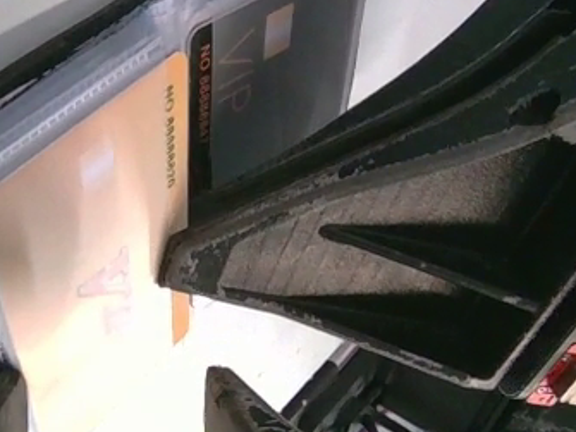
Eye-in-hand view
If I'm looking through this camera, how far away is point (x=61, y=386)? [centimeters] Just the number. 15.5
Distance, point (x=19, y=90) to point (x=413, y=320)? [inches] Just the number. 4.4
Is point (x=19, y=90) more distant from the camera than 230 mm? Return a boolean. false
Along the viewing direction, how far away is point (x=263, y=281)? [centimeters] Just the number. 17.7
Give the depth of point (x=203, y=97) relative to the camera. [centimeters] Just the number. 15.9
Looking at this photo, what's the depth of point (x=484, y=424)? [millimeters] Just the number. 427
